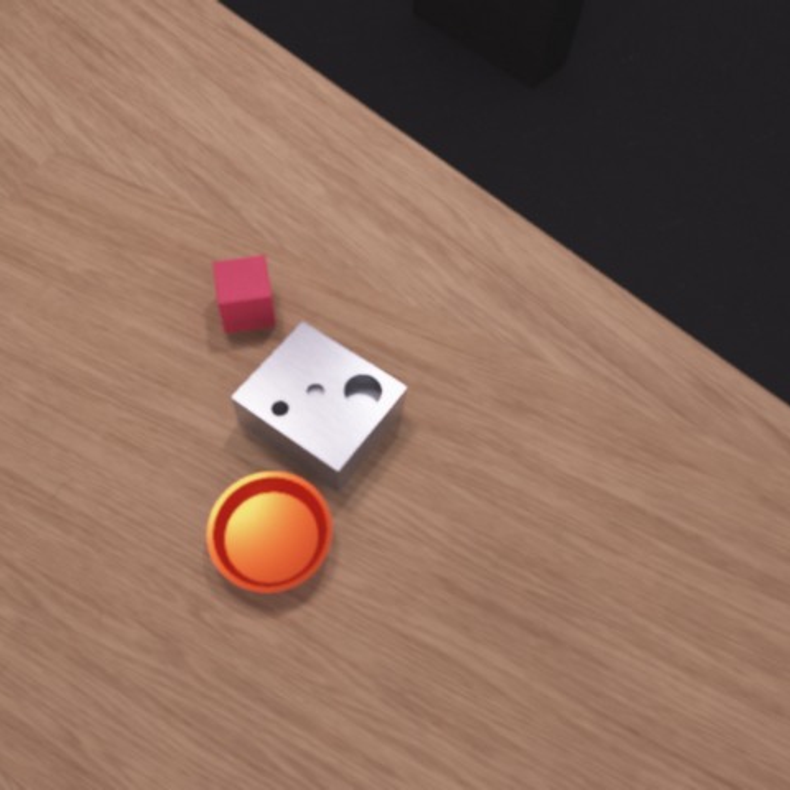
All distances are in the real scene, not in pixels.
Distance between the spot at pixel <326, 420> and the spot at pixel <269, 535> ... 3.1 in
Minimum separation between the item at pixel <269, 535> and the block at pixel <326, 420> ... 0.4 in
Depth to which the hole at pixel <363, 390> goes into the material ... 0.6 in
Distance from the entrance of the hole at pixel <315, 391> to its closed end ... 0.2 in
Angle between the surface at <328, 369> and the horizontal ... 0 degrees
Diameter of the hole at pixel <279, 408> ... 0.5 in
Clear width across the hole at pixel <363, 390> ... 1.0 in
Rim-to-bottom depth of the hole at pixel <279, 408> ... 0.5 in
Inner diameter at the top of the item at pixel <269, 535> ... 2.7 in
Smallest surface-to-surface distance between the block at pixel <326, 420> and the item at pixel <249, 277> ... 1.1 in
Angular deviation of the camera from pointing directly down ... 29 degrees
